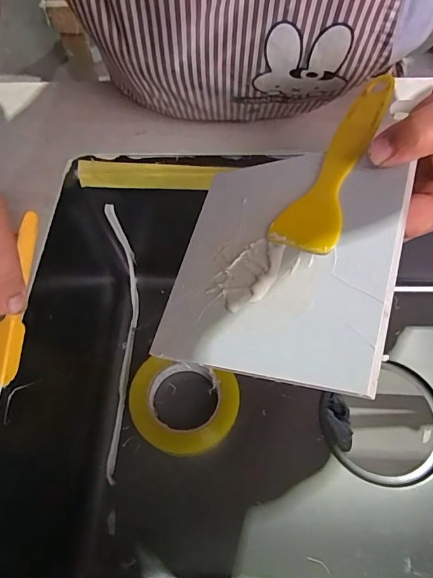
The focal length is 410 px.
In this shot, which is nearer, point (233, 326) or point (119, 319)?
point (233, 326)

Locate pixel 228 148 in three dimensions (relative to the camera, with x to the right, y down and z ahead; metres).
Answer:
(0.012, -0.137, 0.399)

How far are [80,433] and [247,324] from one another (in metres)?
0.302

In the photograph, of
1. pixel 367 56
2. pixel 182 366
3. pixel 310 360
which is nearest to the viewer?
pixel 310 360

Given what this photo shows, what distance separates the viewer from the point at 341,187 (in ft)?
0.797

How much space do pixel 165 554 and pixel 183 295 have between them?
29.1cm

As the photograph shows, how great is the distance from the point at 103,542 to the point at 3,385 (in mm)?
227

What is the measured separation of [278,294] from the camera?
237 mm

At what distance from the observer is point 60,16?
146.2cm

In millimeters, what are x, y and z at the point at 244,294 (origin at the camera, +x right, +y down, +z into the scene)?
(17, 3, 253)

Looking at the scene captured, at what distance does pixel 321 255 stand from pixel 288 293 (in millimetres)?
29

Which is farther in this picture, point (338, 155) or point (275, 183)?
point (275, 183)

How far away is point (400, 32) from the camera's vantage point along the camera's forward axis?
0.815ft

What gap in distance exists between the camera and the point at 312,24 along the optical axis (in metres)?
0.247

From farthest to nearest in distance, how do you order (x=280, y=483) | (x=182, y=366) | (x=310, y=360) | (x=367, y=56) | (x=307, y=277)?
(x=182, y=366), (x=280, y=483), (x=367, y=56), (x=307, y=277), (x=310, y=360)

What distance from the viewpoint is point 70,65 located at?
175.4 cm

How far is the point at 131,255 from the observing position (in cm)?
51.3

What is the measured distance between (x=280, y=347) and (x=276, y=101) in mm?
221

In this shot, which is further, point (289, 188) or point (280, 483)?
point (280, 483)

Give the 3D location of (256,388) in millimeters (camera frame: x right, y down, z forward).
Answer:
(48, 119, 492)

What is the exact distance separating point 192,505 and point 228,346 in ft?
0.919

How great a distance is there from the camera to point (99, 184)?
41.0 centimetres

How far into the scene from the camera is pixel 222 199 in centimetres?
30.8
